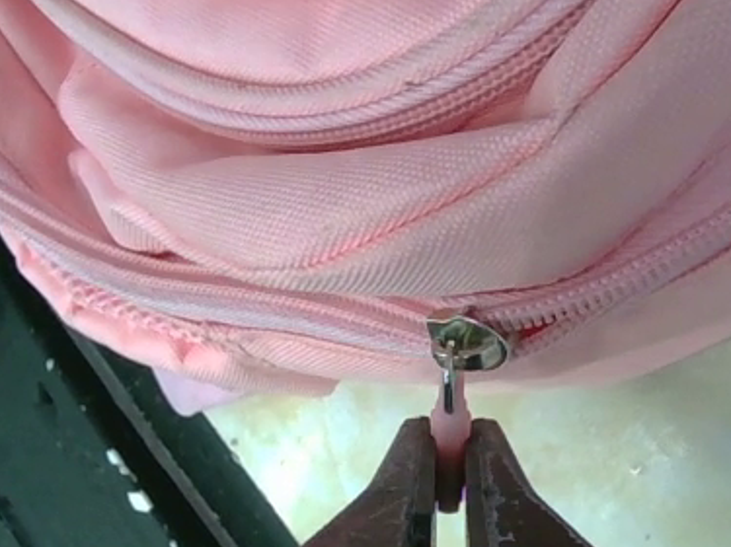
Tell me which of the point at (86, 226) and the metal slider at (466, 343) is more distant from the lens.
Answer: the point at (86, 226)
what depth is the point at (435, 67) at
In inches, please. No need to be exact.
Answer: roughly 4 in
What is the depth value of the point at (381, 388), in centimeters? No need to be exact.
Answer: roughly 23 cm
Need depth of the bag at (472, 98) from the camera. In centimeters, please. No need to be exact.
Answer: roughly 11 cm
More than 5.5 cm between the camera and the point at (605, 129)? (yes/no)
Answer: yes
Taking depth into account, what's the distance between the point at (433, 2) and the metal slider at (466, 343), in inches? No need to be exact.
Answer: roughly 2 in
